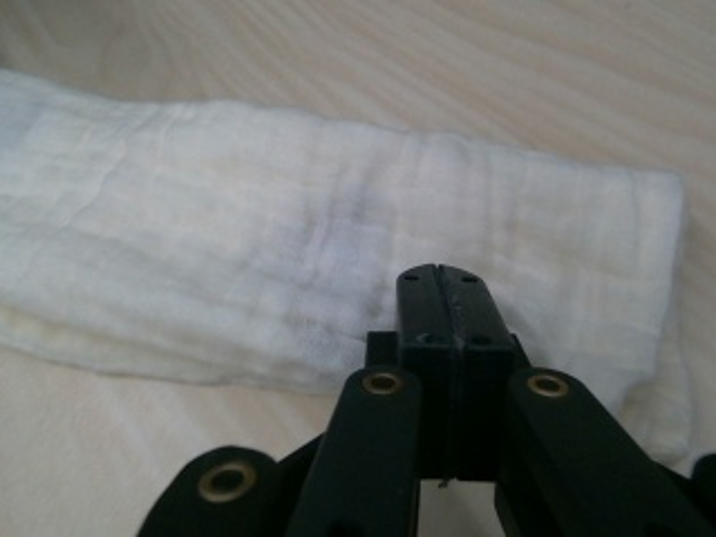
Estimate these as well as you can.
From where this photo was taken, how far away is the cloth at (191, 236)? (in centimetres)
11.5 centimetres
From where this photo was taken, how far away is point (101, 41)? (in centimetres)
18.9 centimetres
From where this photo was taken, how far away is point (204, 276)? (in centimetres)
10.7 centimetres
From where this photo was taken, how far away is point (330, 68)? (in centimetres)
16.5 centimetres
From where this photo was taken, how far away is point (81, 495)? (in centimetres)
11.3 centimetres
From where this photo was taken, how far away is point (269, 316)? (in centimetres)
9.9 centimetres
